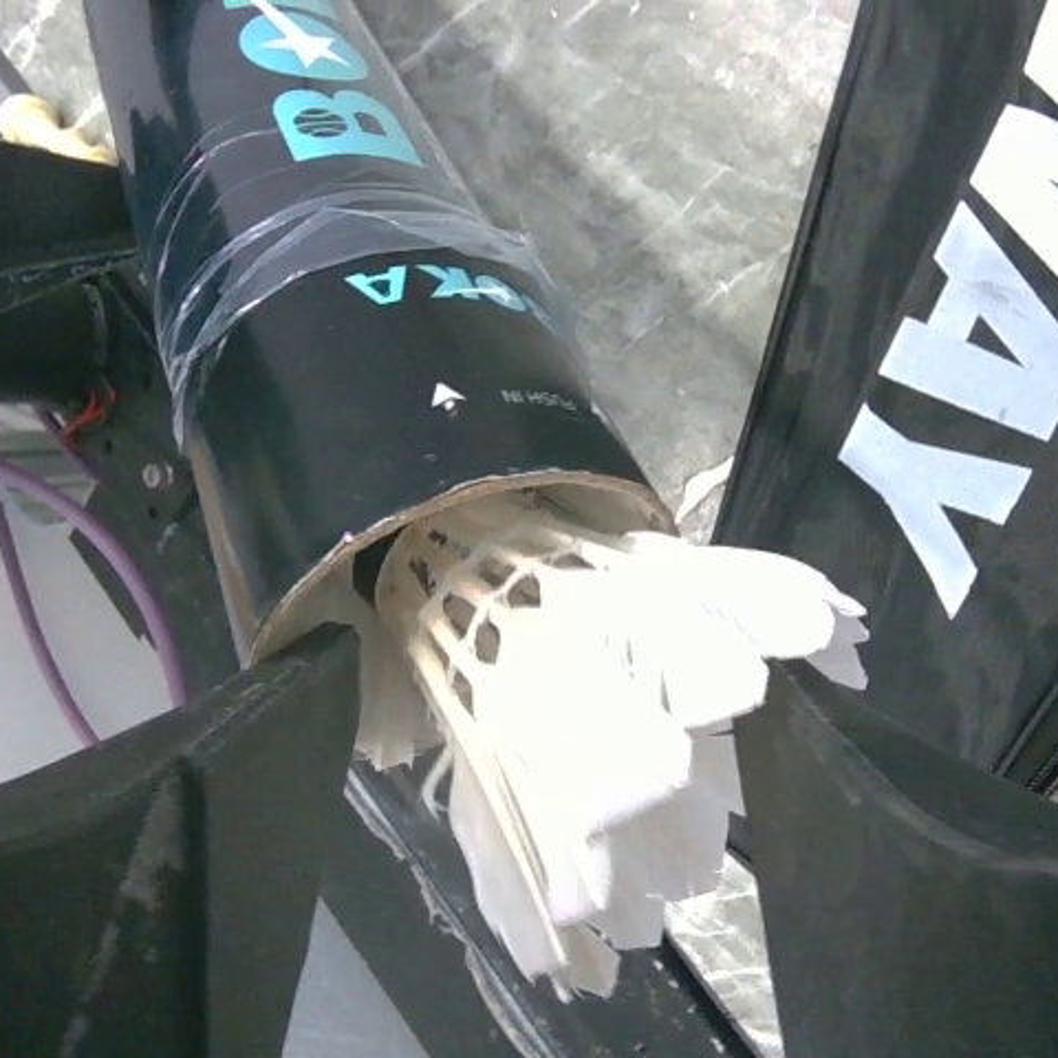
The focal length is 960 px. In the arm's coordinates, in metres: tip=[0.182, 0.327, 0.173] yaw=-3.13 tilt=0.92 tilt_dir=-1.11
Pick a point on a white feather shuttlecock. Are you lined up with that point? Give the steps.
White feather shuttlecock: pixel (567, 640)
Going straight down, the gripper lands at: (538, 644)
Offset right in the image ≈ 0.018 m
Offset up in the image ≈ 0.006 m
Image right, in the arm's axes = (cos(yaw), sin(yaw)) = (cos(-3.13), sin(-3.13)) = (-1.000, -0.012)
Image up, in the arm's axes = (-sin(yaw), cos(yaw)) = (0.012, -1.000)
Move = offset right × image right + offset up × image up = 0.018 × (-1.000, -0.012) + 0.006 × (0.012, -1.000) = (-0.018, -0.006) m
Target = tip + move = (0.182, 0.327) + (-0.018, -0.006) = (0.164, 0.321) m
Distance to move = √((-0.018)² + (-0.006)²) = 0.019 m
Lined up (within 0.02 m)? 0.019 < 0.02, so yes
